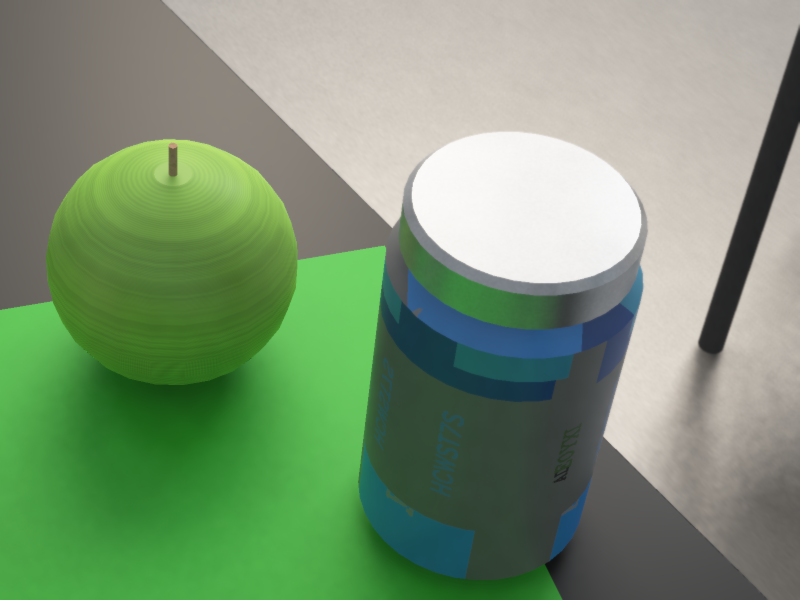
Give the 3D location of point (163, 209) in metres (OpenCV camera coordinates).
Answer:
(-0.065, -0.025, 0.439)

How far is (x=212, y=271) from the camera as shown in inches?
17.25

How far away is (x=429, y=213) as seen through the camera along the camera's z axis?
0.38m

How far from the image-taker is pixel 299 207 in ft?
1.79

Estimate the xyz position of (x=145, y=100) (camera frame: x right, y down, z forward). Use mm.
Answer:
(-93, -73, 582)

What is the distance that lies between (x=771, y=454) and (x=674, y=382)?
0.416 feet

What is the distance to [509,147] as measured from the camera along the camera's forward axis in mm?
397

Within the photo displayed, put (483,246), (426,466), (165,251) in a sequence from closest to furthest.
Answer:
(483,246) → (426,466) → (165,251)

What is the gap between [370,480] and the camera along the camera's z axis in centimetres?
43.5

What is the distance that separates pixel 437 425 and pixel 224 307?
0.262 feet

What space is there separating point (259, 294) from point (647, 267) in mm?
1379

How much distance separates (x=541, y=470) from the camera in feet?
1.32

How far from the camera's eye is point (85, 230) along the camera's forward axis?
0.44m

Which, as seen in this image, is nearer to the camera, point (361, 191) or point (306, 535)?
point (306, 535)

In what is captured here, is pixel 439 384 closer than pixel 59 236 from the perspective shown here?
Yes

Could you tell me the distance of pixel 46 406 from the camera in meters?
0.47

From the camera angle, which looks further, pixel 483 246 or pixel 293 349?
pixel 293 349

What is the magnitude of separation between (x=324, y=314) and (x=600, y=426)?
0.13 metres

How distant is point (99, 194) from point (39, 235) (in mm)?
86

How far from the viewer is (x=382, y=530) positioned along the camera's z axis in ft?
1.44

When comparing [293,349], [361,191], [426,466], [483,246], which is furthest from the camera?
[361,191]

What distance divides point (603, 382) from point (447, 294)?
50 mm

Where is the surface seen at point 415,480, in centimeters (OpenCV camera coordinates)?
(0.4, 4.7, 41.4)
